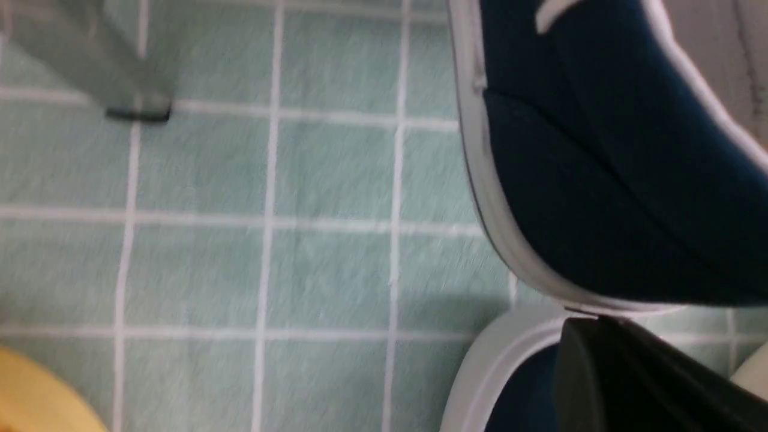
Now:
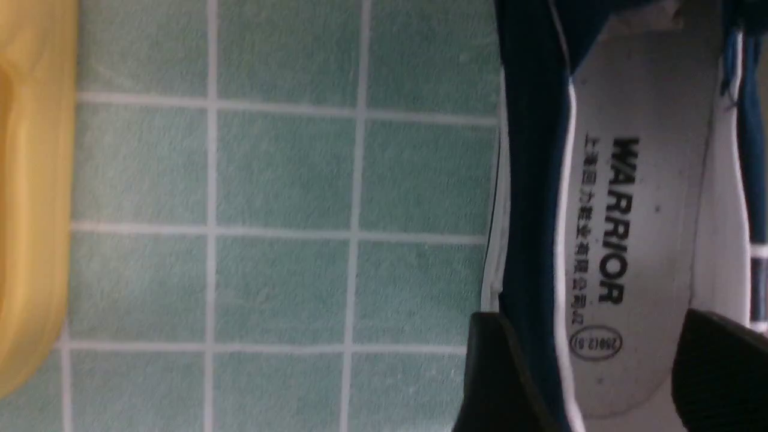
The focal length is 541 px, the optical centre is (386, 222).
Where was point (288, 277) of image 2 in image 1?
out of view
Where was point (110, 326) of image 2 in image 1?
out of view
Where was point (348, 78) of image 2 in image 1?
out of view
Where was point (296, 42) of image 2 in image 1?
out of view
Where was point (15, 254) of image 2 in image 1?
out of view
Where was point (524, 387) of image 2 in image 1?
on the gripper
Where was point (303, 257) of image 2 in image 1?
out of view
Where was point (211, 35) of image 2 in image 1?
out of view
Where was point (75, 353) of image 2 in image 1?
out of view
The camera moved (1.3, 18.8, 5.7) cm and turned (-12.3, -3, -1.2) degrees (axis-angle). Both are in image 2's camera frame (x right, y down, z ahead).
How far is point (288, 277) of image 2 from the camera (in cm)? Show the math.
Same point in image 1: out of view, so can't triangulate
Depth: about 18.5 cm
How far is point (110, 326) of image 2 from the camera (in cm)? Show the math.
Same point in image 1: out of view, so can't triangulate
Depth: about 18.3 cm
